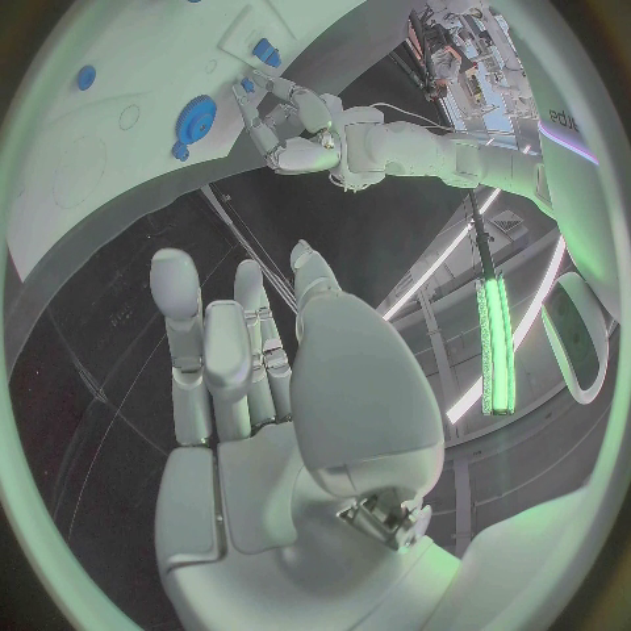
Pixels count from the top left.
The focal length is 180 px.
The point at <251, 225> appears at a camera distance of 0.914 m.
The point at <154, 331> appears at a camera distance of 0.530 m.
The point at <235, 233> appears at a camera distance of 0.843 m.
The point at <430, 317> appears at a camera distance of 2.213 m.
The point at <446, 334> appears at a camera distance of 2.219 m.
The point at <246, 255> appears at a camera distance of 0.901 m.
